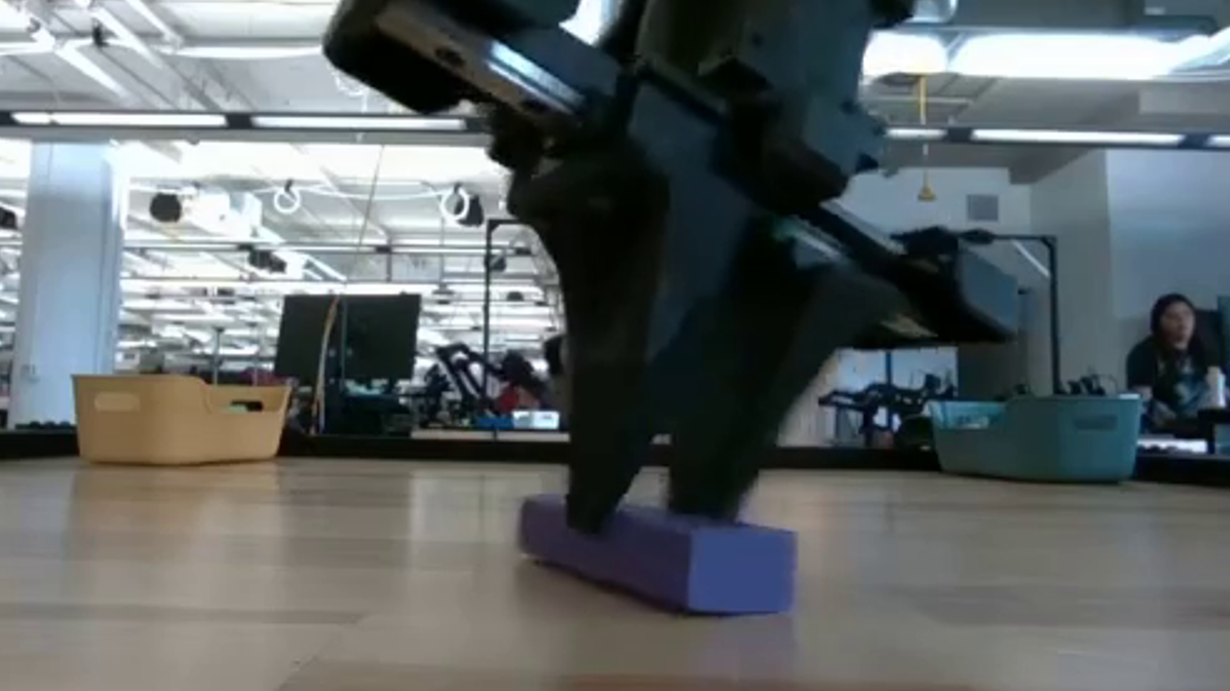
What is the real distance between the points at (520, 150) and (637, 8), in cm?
5.1
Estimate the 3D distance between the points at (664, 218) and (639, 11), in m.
0.090
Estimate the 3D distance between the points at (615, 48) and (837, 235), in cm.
7.4
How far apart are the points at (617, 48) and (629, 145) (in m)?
0.064
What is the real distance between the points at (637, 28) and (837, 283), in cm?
9.0
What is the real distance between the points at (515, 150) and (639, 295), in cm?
9.6
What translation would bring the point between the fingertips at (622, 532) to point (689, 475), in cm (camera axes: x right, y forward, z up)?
1.5, 0.2, 1.3
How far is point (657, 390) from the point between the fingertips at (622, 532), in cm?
3.7
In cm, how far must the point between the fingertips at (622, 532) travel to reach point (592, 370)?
3.8
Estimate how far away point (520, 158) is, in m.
0.242
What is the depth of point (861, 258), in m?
0.211
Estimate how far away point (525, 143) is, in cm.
23.6
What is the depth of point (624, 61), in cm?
21.2
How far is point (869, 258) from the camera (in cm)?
20.9
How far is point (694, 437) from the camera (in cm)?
19.0
